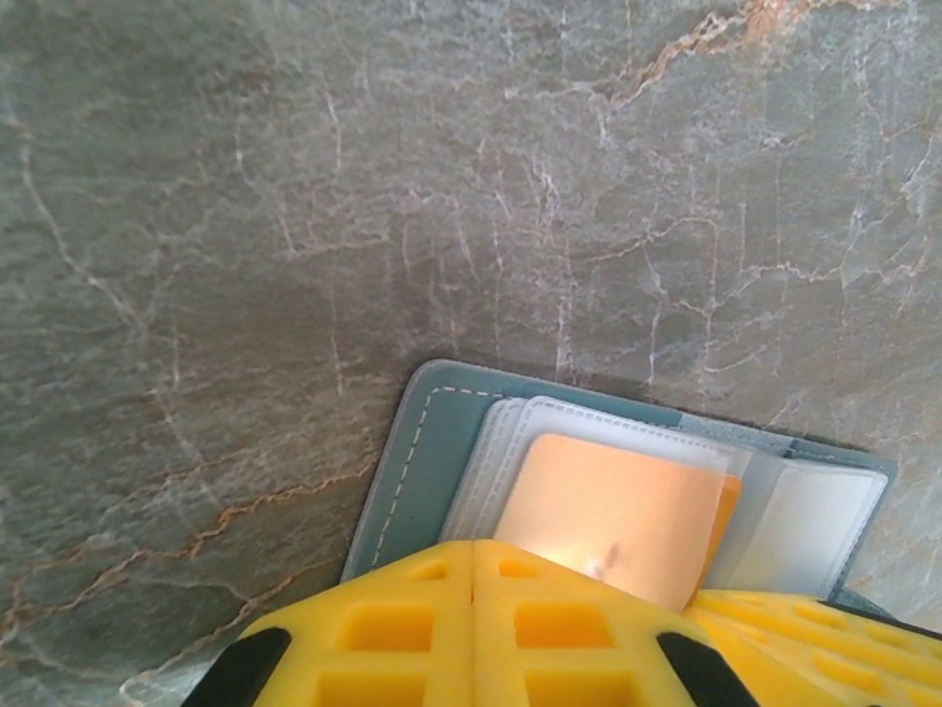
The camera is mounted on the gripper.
> To look directly at the sleeved orange card near 617,508, should a person facing the camera head-on turn left or right?
left
> To blur out the sleeved orange card near 617,508 for privacy, which half of the image should I blur, left or right?
right
